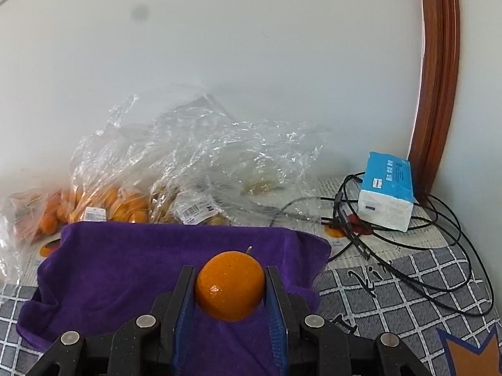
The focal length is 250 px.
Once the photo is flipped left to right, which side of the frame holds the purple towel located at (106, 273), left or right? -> right
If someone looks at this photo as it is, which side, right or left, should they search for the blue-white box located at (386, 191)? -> right
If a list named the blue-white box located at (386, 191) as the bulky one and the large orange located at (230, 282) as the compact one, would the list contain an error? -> no
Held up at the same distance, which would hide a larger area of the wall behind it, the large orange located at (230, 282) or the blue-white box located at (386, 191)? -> the blue-white box
